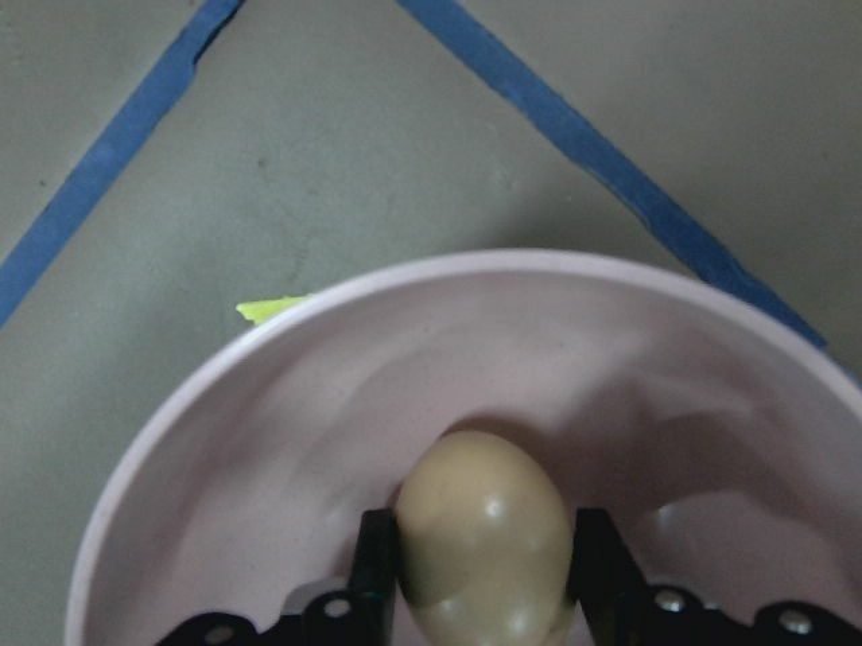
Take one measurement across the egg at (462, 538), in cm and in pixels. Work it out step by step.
Real span ≈ 4.0 cm
Edges: (401, 539), (572, 537)
Apparent span = √((572 − 401)² + (539 − 537)²) = 171 px
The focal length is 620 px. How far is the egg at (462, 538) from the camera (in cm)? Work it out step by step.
Depth = focal length × real span ÷ apparent span = 620 × 4.0 ÷ 171 = 14.5 cm
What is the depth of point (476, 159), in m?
0.159
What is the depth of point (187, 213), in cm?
16.2
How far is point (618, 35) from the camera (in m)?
0.155
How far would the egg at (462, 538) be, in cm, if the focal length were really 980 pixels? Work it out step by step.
Depth = focal length × real span ÷ apparent span = 980 × 4.0 ÷ 171 = 22.9 cm
